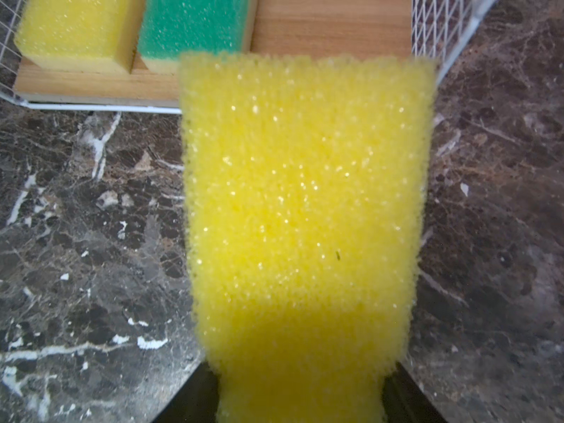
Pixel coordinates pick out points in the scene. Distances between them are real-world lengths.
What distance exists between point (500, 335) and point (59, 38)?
33.9 centimetres

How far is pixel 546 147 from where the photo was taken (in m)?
0.151

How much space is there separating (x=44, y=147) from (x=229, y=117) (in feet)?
0.732

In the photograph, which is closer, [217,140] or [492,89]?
[217,140]

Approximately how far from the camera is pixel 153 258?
0.573 ft

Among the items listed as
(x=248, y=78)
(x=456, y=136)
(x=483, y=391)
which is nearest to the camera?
(x=248, y=78)

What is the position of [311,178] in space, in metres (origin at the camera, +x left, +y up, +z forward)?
(-0.008, 0.008, 0.061)

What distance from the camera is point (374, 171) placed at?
60mm

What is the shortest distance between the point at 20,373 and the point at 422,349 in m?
0.271

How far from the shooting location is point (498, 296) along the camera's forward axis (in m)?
0.140

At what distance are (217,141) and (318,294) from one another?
0.153 ft

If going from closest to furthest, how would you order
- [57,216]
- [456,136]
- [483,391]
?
[483,391] → [456,136] → [57,216]

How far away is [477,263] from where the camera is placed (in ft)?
0.475

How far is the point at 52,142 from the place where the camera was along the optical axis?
0.664 feet

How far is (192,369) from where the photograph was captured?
0.518 ft

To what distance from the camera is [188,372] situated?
0.158 metres

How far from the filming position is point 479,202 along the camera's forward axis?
0.151 meters

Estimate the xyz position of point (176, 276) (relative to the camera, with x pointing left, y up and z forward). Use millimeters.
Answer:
(73, -43, 170)

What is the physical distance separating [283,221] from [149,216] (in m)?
0.152

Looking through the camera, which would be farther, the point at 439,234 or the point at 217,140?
the point at 439,234

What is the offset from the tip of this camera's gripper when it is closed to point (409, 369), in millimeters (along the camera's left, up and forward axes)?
(-74, -38, 47)

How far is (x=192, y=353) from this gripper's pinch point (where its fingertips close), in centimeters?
9.9

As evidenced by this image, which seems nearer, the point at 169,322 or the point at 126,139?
the point at 169,322

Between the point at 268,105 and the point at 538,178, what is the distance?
0.642 feet

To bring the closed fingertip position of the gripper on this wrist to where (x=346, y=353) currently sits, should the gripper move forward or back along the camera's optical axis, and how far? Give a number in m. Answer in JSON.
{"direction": "back", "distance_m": 0.028}

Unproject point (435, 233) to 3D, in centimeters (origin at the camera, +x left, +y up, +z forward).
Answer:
(-10.3, -1.4, 15.1)

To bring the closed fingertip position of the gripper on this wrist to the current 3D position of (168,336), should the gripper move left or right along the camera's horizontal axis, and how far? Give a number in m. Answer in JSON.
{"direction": "left", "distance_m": 0.081}
